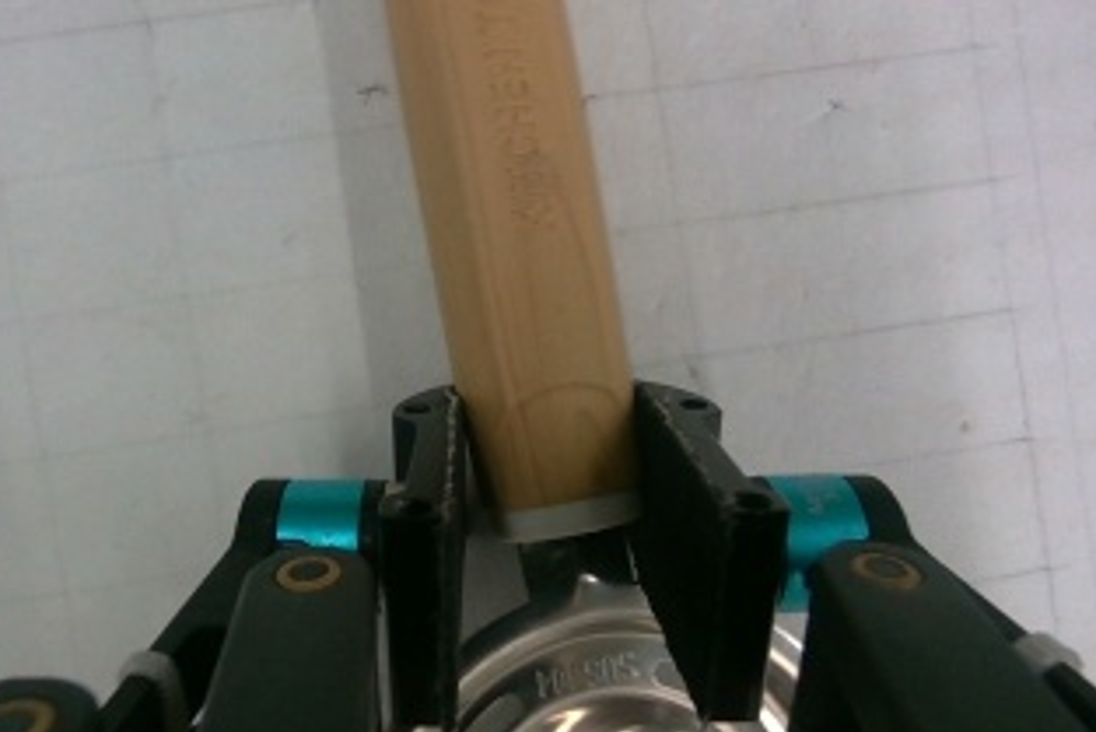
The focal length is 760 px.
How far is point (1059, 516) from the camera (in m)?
0.113
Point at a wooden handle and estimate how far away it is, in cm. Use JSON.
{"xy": [488, 64], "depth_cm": 8.3}
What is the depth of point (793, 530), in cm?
6.8
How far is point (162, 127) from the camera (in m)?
0.107
